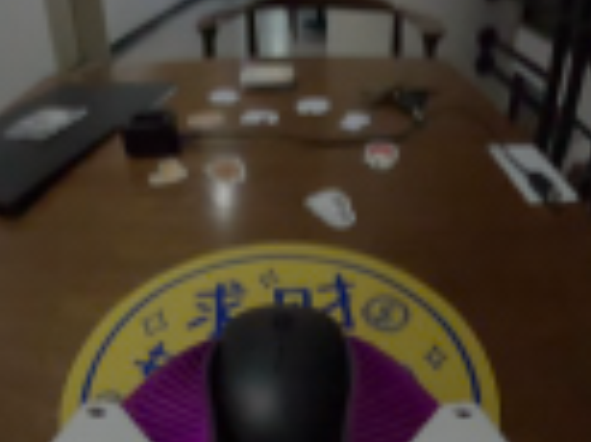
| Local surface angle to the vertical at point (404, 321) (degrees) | 89 |
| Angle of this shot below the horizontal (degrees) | 37 |
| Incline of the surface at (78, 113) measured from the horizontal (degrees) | 4 |
